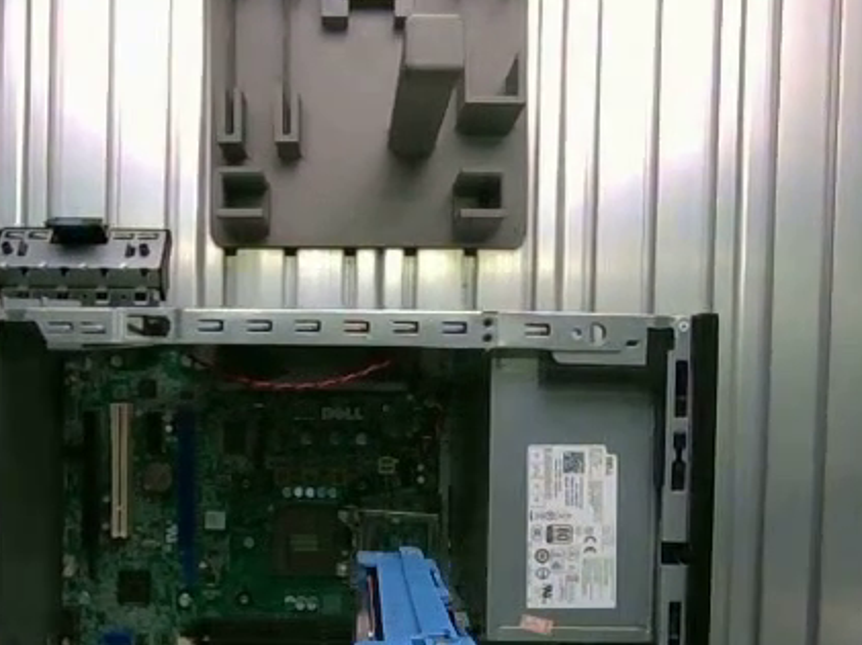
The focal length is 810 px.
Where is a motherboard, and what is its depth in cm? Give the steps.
Location: (230, 486)
Edge pixels: (64, 534), (444, 539)
Span in the image = sqrt((444 - 64)^2 + (539 - 534)^2) = 380 px
Actual span ≈ 24.6 cm
Distance from the camera = focal length * actual span / span in the image = 810 * 24.6 / 380 = 52.4 cm
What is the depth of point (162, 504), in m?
0.524
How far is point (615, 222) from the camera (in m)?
0.537
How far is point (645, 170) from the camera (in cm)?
53.9
